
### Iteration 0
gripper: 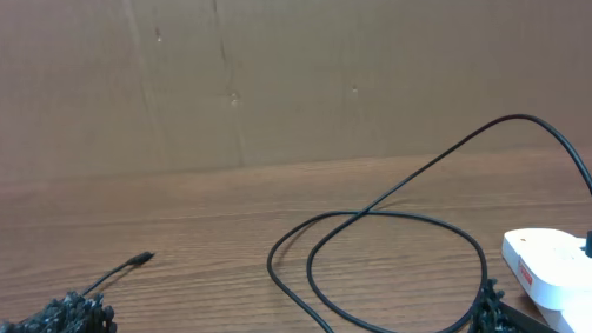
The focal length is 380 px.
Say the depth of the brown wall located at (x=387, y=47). about 22.2 inches
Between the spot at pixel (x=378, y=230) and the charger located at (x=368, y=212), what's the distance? about 1.6 inches
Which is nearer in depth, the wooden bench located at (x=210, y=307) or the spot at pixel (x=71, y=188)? the wooden bench located at (x=210, y=307)

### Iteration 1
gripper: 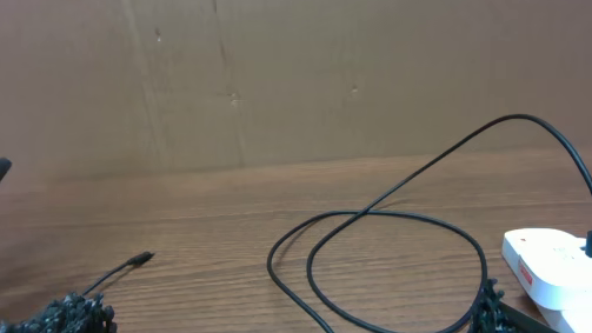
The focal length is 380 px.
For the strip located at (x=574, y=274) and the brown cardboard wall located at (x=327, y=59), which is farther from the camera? the brown cardboard wall
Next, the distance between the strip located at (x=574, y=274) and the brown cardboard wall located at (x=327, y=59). about 16.4 inches
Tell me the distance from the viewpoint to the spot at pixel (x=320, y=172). about 23.8 inches

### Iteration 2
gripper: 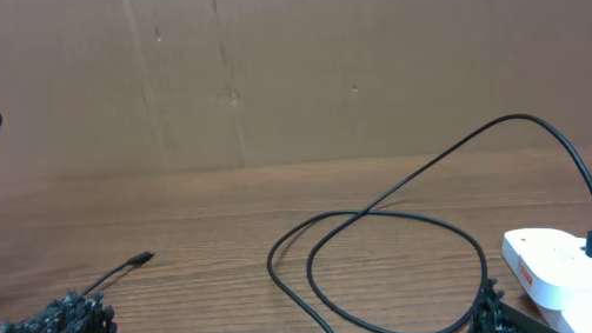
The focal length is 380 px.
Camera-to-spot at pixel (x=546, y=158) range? about 21.9 inches
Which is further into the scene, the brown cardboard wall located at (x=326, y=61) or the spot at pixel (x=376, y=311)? the brown cardboard wall located at (x=326, y=61)
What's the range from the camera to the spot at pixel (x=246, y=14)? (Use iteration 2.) about 22.3 inches

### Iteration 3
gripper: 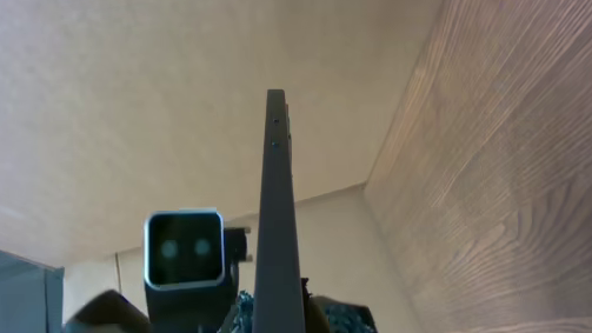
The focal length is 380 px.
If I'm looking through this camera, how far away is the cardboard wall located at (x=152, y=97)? about 18.4 inches
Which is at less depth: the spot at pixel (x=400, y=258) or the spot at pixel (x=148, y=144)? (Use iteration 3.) the spot at pixel (x=148, y=144)
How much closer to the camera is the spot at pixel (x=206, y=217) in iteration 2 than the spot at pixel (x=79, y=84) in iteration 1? 4.5 inches

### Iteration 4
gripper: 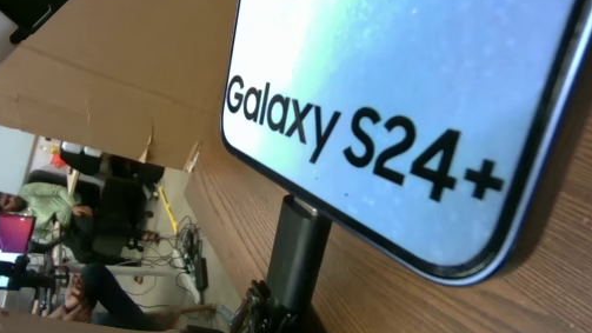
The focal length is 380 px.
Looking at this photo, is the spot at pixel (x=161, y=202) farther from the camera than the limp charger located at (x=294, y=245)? yes

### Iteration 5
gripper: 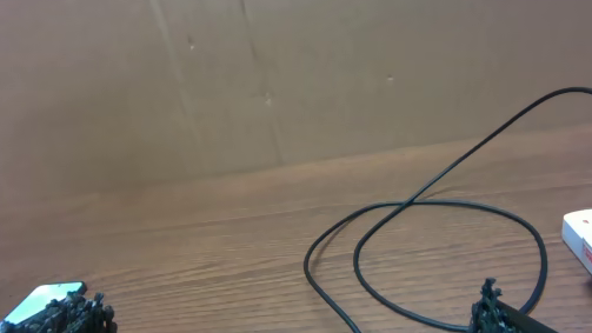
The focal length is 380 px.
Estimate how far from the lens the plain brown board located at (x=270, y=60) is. about 23.5 inches
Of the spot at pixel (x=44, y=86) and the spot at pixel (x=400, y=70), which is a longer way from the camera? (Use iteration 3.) the spot at pixel (x=400, y=70)
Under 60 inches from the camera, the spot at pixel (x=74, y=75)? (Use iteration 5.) yes
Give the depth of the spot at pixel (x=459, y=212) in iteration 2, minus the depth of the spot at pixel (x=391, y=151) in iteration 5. -6.1 inches
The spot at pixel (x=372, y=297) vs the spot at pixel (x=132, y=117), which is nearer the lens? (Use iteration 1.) the spot at pixel (x=372, y=297)
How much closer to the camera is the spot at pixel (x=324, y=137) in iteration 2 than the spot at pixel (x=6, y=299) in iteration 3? 70.6 inches
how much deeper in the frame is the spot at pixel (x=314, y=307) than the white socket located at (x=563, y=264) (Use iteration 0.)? about 2.5 inches
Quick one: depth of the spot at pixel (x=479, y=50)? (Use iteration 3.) about 17.4 inches
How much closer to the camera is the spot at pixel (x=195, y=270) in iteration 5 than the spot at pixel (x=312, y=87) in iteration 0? 6.3 inches
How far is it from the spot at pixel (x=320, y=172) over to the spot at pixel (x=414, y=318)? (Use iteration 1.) about 12.3 inches
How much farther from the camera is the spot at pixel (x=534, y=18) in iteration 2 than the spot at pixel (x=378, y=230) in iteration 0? 3.4 inches
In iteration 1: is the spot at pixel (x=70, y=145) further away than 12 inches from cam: yes
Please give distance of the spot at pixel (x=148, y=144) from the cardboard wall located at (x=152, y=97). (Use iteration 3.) about 3.8 inches
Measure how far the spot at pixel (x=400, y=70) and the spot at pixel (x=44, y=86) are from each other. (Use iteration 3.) about 18.4 inches
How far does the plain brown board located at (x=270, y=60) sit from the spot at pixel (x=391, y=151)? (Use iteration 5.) about 9.4 inches
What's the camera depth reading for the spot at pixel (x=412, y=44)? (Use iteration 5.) about 21.9 inches
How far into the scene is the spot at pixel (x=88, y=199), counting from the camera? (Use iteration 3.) about 24.2 inches
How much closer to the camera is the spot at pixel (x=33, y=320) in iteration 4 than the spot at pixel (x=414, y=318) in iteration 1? 2.3 inches
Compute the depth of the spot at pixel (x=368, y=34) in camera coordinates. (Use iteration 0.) about 22.1 inches
